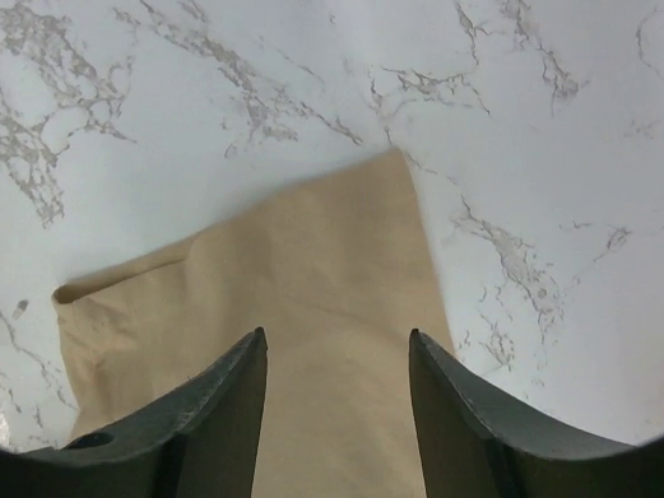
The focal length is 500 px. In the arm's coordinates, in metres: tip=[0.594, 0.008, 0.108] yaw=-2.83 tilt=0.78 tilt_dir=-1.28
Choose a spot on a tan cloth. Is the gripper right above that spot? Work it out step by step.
Tan cloth: pixel (324, 266)
Going straight down, the gripper lands at: (334, 304)
Offset right in the image ≈ -0.005 m
Offset up in the image ≈ 0.018 m
Image right, in the arm's axes = (cos(yaw), sin(yaw)) = (cos(-2.83), sin(-2.83)) = (-0.952, -0.307)
Image up, in the arm's axes = (-sin(yaw), cos(yaw)) = (0.307, -0.952)
Move = offset right × image right + offset up × image up = -0.005 × (-0.952, -0.307) + 0.018 × (0.307, -0.952) = (0.010, -0.016) m
Goal = tip + move = (0.594, 0.008) + (0.010, -0.016) = (0.604, -0.008) m
Distance to move = √(0.010² + (-0.016)²) = 0.019 m
Lined up (within 0.02 m)? 0.019 < 0.02, so yes
